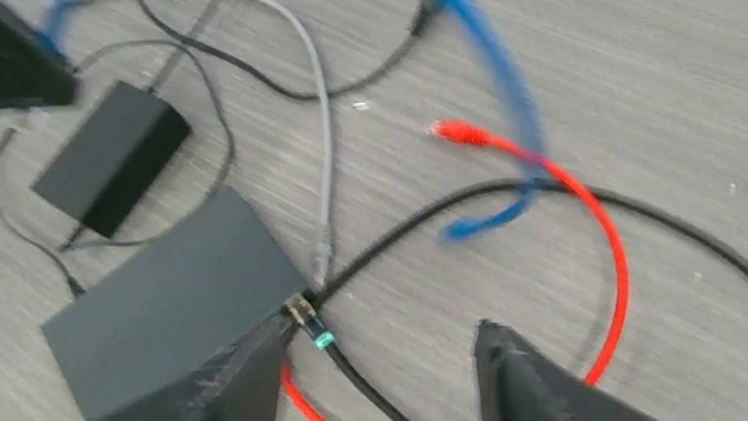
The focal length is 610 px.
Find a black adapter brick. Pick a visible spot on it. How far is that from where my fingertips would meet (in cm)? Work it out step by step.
Where the fingertips would meet: pixel (382, 338), depth ≈ 14.9 cm
Black adapter brick: pixel (98, 178), depth ≈ 42.1 cm
Forward = object depth - fingertip depth = 42.1 - 14.9 = 27.2 cm
Right of the fingertips ≈ -20.2 cm
Down from the fingertips ≈ -7.8 cm
Total distance = √(forward² + right² + down²) = √(27.2² + (-20.2)² + (-7.8)²) = 34.8 cm
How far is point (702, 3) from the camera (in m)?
0.424
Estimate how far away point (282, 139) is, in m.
0.449
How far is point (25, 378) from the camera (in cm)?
41.6
